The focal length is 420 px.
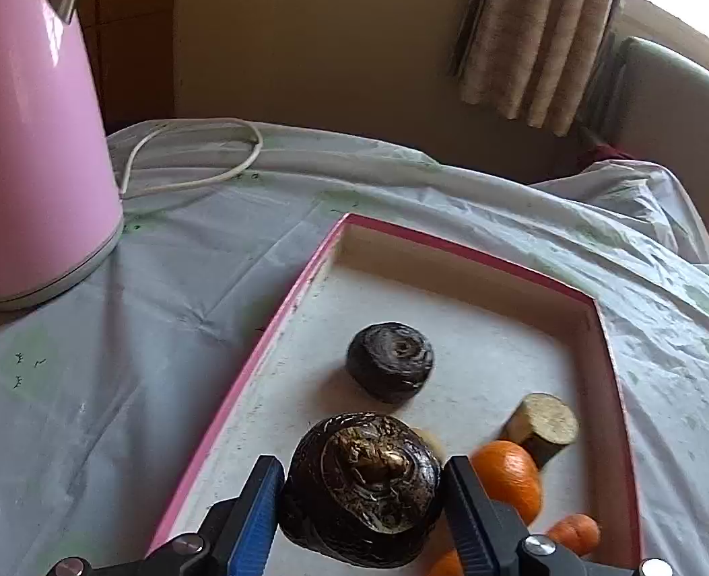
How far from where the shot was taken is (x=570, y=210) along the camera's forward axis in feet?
1.336

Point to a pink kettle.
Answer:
(11,141)

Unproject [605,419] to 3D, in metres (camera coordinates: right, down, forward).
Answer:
(0.142, 0.069, 0.193)

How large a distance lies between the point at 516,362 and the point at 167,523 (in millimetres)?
207

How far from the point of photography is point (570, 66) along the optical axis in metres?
0.840

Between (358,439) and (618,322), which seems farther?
(618,322)

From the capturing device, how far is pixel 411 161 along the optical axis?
40.7 centimetres

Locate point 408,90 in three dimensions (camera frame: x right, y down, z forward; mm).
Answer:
(163, -628, 1192)

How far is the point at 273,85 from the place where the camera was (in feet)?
4.354

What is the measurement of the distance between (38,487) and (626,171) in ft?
3.057

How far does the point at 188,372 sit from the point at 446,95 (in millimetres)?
1210

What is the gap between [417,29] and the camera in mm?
1068

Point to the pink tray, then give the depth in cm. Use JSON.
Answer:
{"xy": [264, 350], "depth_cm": 18.4}

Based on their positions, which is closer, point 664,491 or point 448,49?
point 664,491

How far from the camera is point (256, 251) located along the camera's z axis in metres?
0.287

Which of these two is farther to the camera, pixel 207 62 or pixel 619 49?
pixel 207 62

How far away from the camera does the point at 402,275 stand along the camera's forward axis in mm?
278

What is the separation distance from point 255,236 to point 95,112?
6.23 inches

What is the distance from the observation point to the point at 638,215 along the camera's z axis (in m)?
0.578
